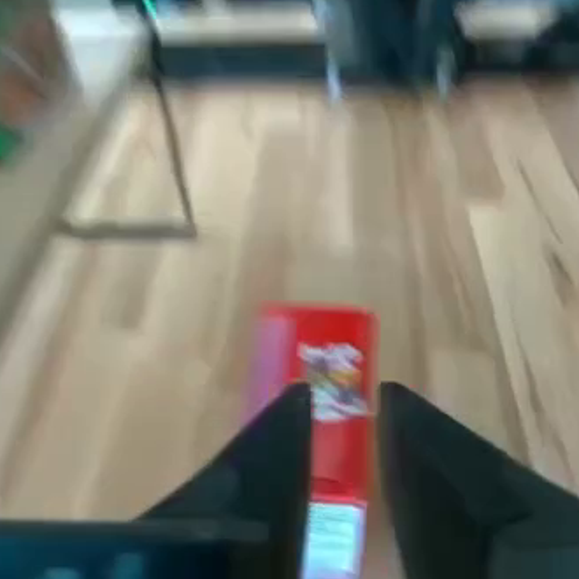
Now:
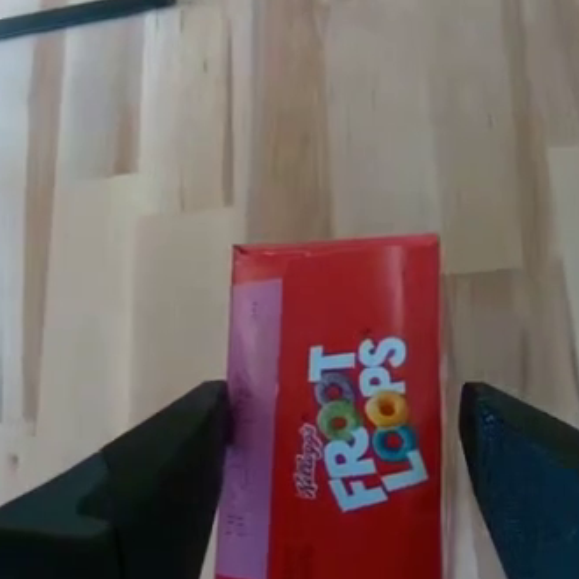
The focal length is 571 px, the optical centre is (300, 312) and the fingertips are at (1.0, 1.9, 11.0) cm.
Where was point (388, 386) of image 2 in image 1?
[344, 366]
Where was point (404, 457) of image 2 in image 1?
[351, 400]
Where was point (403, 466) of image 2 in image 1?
[350, 403]
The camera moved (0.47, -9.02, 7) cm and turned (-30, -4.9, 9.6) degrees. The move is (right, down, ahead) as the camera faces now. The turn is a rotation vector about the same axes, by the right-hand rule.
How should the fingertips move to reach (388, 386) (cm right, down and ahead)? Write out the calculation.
Same point in image 1: (344, 366)
Lens distortion: small
Corrected for the turn = (344, 366) rotated by (30, 4.9, -9.6) degrees = (383, 37)
Parallax in y = 37 − 386 = -349 px
Pixels from centre = 37 − 312 = -275 px
Depth = (focal length × move down − pixels from centre × move ahead) / parallax = (571 × (-9.02) − (-275) × 7) / (-349) = (-5150.42 − (-1925)) / (-349) = -3225.42 / (-349) = 9.2 cm
Right of the camera = (x − centre x) × depth / focal length = (388 − 300) × 9.2 / 571 = 1.4 cm
Down from the camera = (y − centre y) × depth / focal length = (386 − 312) × 9.2 / 571 = 1.2 cm
Offset = (right, down, depth) − fingertips = (1.4, 1.2, 9.2) − (1.0, 1.9, 11.0) = (0.4, -0.7, -1.8) cm
Between the fingers? maybe
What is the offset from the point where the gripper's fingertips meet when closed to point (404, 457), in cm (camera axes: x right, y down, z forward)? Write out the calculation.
Same point in image 1: (351, 400)
Lens distortion: small
Corrected for the turn = (351, 400) rotated by (30, 4.9, -9.6) degrees = (395, 75)
Parallax in y = 75 − 457 = -382 px
Pixels from centre = 75 − 312 = -237 px
Depth = (focal length × move down − pixels from centre × move ahead) / parallax = (571 × (-9.02) − (-237) × 7) / (-382) = (-5150.42 − (-1659)) / (-382) = -3491.42 / (-382) = 9.1 cm
Right of the camera = (x − centre x) × depth / focal length = (404 − 300) × 9.1 / 571 = 1.7 cm
Down from the camera = (y − centre y) × depth / focal length = (457 − 312) × 9.1 / 571 = 2.3 cm
Offset = (right, down, depth) − fingertips = (1.7, 2.3, 9.1) − (1.0, 1.9, 11.0) = (0.7, 0.4, -1.9) cm
Between the fingers? yes
